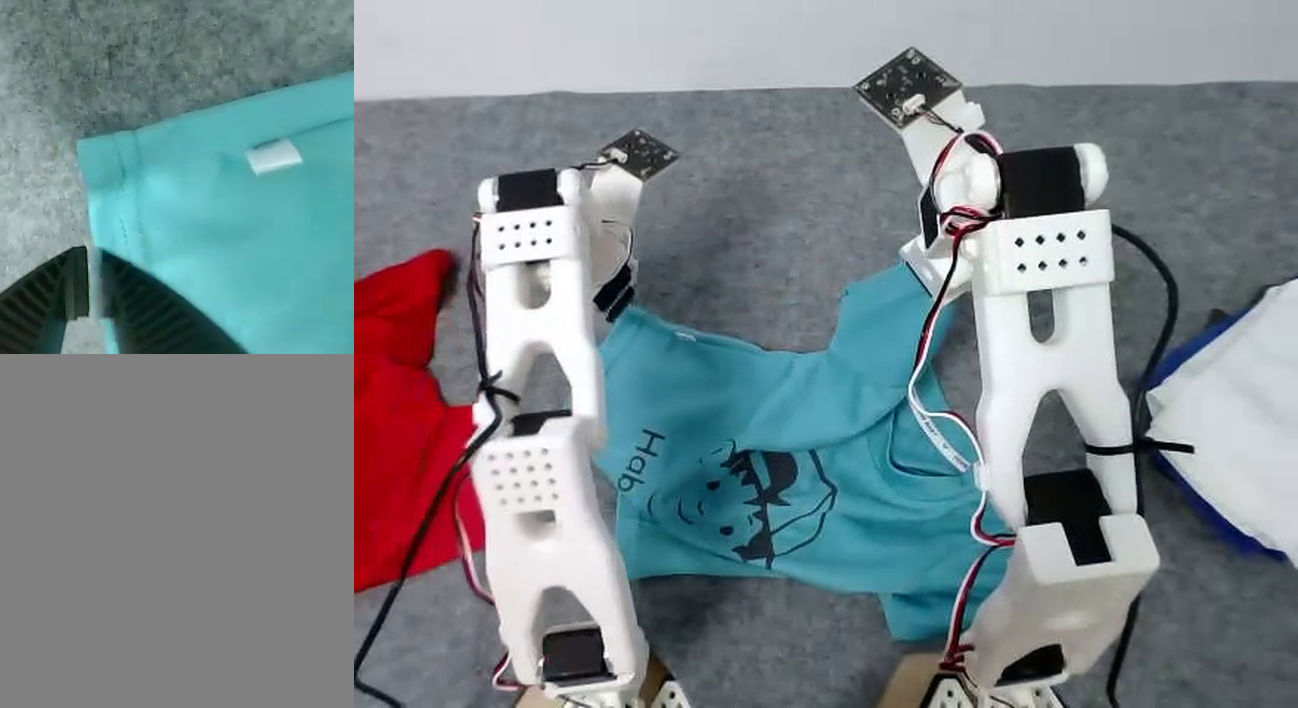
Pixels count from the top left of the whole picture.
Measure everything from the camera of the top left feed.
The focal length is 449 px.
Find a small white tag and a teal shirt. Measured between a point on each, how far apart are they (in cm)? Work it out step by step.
Small white tag: at (274, 157), depth ~ 14.1 cm
Teal shirt: at (274, 243), depth ~ 14.7 cm
Offset across the image ~ 2.8 cm
Depth offset = 14.7 - 14.1 = 0.6 cm
Straight-line distance = sqrt(offset across the image**2 + depth offset**2) = sqrt(2.8**2 + 0.6**2) = 2.9 cm
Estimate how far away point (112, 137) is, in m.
0.151
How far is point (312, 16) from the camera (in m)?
0.141
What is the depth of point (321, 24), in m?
0.141
